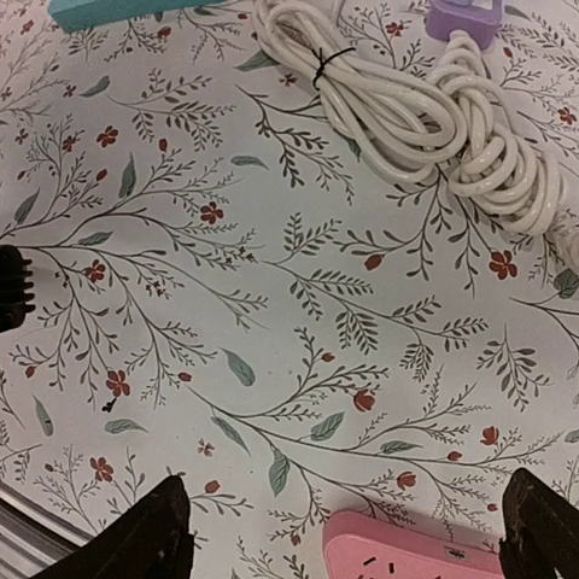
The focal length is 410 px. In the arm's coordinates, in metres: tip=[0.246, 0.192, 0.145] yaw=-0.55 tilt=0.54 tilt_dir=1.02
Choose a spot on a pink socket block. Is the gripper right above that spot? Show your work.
Pink socket block: pixel (364, 548)
Going straight down, the gripper lands at: (344, 405)
Error right in the image ≈ 0.009 m
Error up in the image ≈ -0.078 m
Image right, in the arm's axes = (cos(yaw), sin(yaw)) = (cos(-0.55), sin(-0.55)) = (0.853, -0.523)
Image up, in the arm's axes = (-sin(yaw), cos(yaw)) = (0.523, 0.853)
Move = error right * image right + error up * image up = 0.009 * (0.853, -0.523) + (-0.078) * (0.523, 0.853) = (-0.033, -0.071) m
Target = tip + move = (0.246, 0.192) + (-0.033, -0.071) = (0.213, 0.121) m
Distance to move = sqrt((-0.033)^2 + (-0.071)^2) = 0.078 m
Lined up (within 0.02 m)? 0.078 >= 0.02, so no
